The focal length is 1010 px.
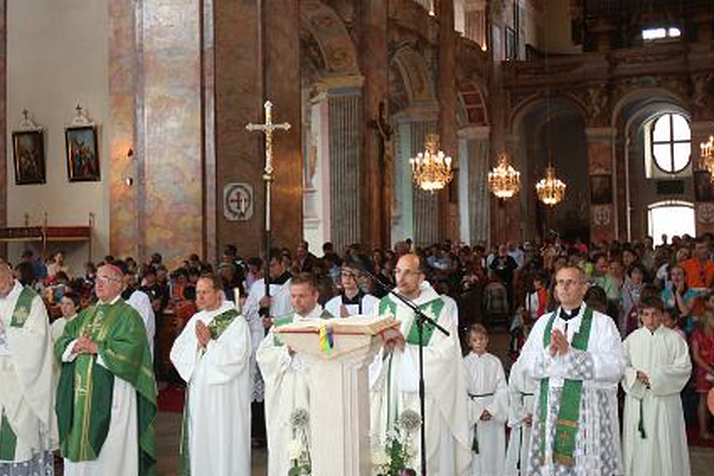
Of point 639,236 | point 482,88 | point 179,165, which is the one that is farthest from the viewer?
point 639,236

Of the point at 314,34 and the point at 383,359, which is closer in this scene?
the point at 383,359

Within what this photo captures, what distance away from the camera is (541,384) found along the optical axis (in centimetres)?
557

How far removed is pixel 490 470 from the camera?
7.99 m

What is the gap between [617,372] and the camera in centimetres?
541

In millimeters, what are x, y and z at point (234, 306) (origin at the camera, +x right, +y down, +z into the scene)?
(-872, 491, 7186)

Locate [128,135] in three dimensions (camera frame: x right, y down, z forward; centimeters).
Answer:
(-379, -171, 1659)

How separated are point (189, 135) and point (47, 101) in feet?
11.1

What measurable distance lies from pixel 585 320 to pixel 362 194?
15.5m

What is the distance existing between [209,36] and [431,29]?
36.2 feet

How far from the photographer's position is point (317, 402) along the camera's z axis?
513 centimetres

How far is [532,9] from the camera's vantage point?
36.6m

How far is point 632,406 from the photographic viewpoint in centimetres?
744

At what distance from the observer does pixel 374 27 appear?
2137 cm

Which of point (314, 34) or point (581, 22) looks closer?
point (314, 34)

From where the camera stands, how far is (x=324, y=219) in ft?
77.7

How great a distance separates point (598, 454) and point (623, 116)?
30540 millimetres

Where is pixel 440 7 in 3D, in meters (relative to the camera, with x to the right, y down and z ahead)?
(2.17, -6.02, 26.11)

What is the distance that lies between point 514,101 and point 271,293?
2224 centimetres

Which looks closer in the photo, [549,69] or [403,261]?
[403,261]

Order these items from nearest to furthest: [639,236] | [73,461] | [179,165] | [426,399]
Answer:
1. [426,399]
2. [73,461]
3. [179,165]
4. [639,236]

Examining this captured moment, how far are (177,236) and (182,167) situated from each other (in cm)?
110

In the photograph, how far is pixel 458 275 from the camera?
16815 millimetres
